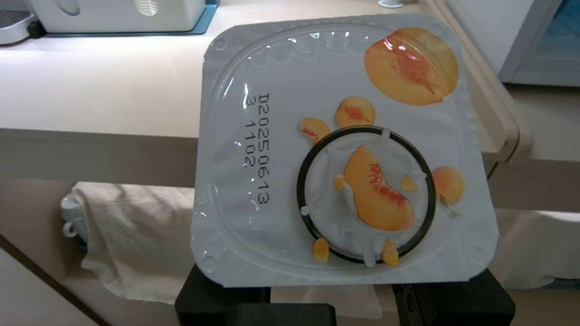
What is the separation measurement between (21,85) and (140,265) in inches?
18.41

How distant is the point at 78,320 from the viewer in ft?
2.993

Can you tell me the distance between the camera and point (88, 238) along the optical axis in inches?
29.77

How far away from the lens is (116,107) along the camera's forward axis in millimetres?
431

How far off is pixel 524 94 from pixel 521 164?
139 millimetres

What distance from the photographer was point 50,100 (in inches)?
17.66

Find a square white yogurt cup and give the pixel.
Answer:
(343, 153)

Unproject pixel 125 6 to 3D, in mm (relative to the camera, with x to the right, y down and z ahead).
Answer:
(-290, -275, 578)

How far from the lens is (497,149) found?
1.157 feet

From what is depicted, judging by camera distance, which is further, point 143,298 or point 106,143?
point 143,298

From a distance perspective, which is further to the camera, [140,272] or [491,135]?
[140,272]

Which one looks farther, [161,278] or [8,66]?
[161,278]

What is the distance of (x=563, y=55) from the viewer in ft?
1.343

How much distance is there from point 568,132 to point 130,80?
58.8 cm

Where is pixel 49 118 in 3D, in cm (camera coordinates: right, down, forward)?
(-30.6, -5.7, 41.6)

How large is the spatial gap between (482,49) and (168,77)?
1.550ft

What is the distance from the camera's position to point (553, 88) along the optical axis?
44.4 centimetres

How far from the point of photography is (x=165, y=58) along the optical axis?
1.754 ft
